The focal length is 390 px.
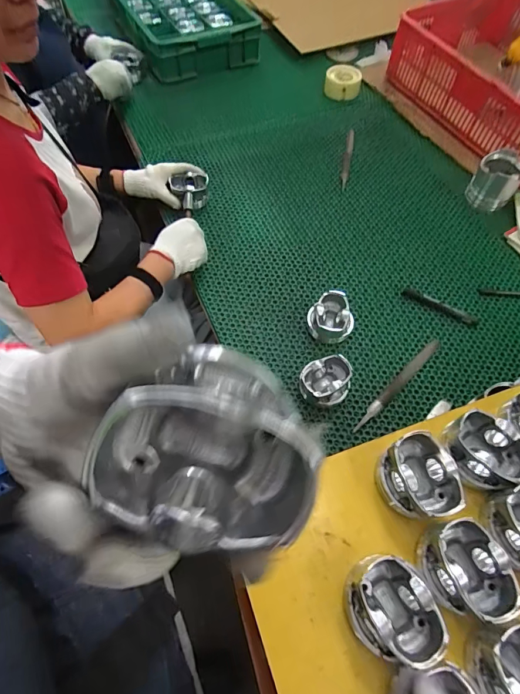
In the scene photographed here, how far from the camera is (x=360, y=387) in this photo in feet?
2.144

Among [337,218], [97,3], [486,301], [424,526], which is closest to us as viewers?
[424,526]

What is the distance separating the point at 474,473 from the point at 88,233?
63.5cm

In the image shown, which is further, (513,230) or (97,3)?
(97,3)

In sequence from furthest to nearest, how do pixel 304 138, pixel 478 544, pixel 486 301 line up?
pixel 304 138, pixel 486 301, pixel 478 544

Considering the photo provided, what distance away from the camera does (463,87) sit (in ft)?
2.944

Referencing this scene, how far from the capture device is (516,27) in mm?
1066

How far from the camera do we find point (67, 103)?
86.5 centimetres

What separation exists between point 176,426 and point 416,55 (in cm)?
121.3

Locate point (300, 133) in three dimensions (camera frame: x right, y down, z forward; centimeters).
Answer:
(10.2, -54.3, 98.5)

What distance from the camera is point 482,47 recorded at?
1086 mm

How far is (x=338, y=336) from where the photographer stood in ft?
2.250

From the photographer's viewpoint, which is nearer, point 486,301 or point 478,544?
point 478,544

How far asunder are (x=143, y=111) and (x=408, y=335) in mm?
791

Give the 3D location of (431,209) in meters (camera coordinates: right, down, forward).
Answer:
(0.379, -0.303, 0.857)

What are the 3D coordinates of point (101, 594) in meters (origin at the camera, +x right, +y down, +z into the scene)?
(-0.125, 0.196, 0.306)

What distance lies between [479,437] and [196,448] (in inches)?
14.96

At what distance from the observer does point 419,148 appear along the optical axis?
0.957m

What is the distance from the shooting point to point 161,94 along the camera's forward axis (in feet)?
3.458

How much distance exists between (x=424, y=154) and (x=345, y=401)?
69.2cm

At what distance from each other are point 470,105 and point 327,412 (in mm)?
813

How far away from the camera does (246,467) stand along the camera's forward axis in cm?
17.5

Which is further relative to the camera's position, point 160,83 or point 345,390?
point 160,83
